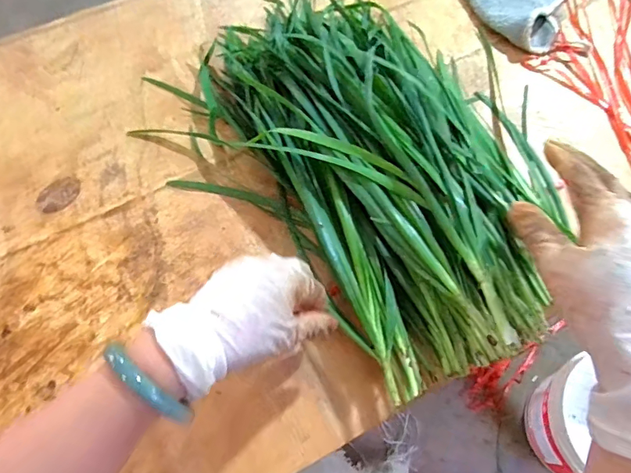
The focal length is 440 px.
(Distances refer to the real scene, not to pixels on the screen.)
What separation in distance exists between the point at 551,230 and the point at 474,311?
91 mm

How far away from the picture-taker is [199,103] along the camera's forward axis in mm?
533

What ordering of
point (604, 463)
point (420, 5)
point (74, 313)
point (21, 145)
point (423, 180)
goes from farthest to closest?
point (420, 5) → point (21, 145) → point (74, 313) → point (423, 180) → point (604, 463)

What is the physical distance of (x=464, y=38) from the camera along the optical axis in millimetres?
562

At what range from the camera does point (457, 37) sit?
0.564 meters

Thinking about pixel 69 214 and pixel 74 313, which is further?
pixel 69 214

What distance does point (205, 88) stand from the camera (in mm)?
519

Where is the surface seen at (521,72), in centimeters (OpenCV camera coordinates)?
(25.0, -19.7, 53.4)

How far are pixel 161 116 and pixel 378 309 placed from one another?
0.346m

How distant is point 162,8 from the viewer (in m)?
0.604

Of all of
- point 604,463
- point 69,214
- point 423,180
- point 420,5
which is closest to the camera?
point 604,463

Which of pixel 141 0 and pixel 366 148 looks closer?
pixel 366 148

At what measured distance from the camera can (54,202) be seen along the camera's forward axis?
18.55 inches

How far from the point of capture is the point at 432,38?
1.852 feet

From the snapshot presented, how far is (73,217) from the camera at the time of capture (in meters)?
0.462

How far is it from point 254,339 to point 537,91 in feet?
1.502

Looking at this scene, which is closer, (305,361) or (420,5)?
(305,361)

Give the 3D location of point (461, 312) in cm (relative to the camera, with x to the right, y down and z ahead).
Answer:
(11.3, 5.9, 33.2)

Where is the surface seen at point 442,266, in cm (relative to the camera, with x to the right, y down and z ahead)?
(10.0, 2.5, 34.0)

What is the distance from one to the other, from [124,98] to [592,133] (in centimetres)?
53.5

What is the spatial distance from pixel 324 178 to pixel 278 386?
190 mm

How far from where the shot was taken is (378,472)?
0.755 meters

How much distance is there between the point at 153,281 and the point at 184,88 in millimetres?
243
